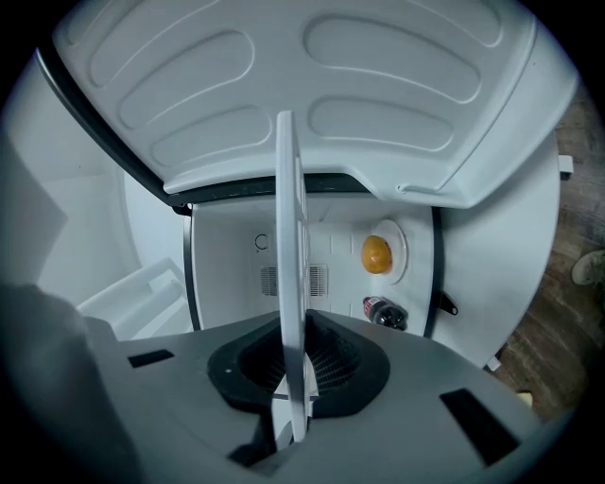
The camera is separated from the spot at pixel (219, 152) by 12.0 centimetres.
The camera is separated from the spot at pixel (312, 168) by 12.4 centimetres.
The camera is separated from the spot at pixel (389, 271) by 29.4 centimetres.
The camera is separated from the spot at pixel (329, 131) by 10.7 centimetres.
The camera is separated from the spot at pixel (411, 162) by 11.2 centimetres.
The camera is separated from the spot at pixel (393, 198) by 10.6 centimetres.
